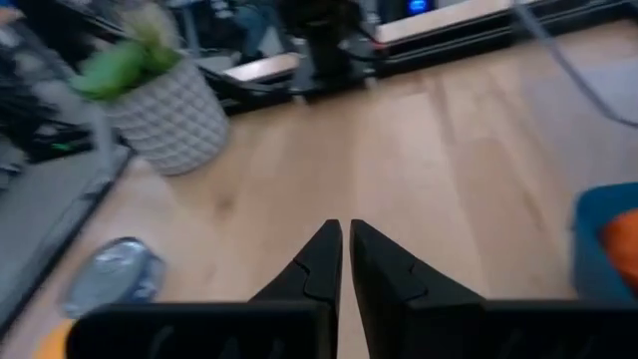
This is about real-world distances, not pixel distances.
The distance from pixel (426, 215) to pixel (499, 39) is 0.293 metres.
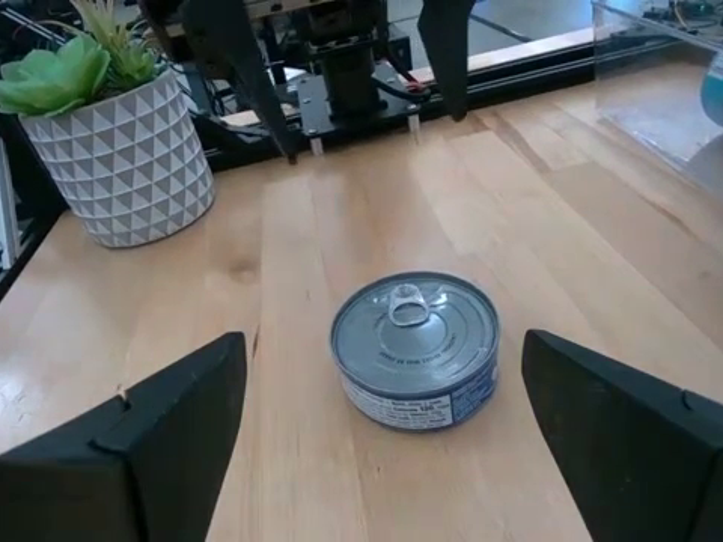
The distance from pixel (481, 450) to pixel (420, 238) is 0.178 metres.
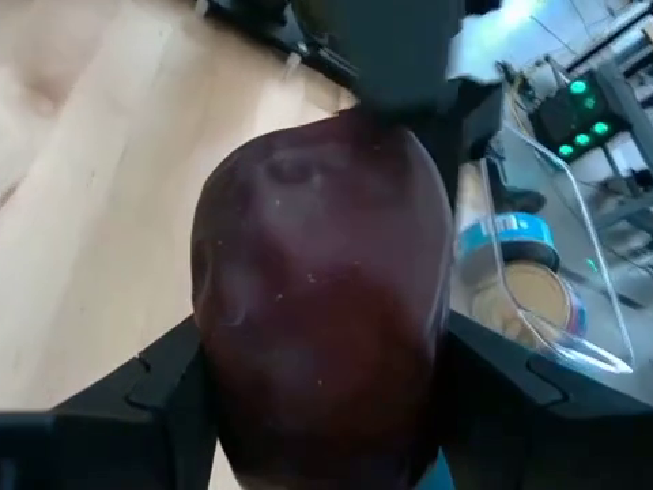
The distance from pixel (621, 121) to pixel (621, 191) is 0.554 metres.
